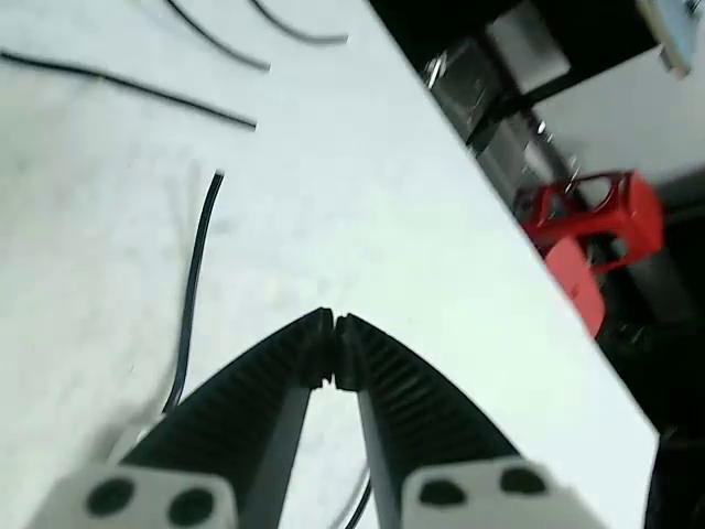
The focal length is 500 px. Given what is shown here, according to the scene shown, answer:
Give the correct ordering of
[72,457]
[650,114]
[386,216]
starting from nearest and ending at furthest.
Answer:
1. [72,457]
2. [386,216]
3. [650,114]

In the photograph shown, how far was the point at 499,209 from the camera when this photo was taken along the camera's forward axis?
0.528m

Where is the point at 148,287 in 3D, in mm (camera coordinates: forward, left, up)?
(261, 103, -16)

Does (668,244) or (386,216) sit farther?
(668,244)

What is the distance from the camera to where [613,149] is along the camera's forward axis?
2021mm

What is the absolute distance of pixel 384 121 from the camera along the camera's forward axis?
0.434 m

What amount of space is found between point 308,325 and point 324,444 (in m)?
0.206

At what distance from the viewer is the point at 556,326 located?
0.548 metres

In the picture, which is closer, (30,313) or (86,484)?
(86,484)

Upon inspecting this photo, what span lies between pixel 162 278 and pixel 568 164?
220.6 centimetres

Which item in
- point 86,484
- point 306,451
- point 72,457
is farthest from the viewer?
point 306,451

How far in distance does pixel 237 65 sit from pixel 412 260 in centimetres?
19.8

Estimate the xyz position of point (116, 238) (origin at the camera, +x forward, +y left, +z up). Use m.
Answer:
(0.256, 0.117, 0.009)

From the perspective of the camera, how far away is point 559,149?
214.8cm

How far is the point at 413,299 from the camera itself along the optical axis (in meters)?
0.400

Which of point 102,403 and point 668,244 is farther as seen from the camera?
point 668,244

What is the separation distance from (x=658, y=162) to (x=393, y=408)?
7.345 feet

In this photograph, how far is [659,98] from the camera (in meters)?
1.827

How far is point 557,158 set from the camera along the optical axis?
7.098 feet

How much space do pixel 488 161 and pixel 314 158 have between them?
1.625 meters

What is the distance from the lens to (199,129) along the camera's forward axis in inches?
12.09

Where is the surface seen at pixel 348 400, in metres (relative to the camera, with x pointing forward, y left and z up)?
(0.329, -0.002, -0.094)

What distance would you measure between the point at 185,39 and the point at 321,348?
0.883 ft
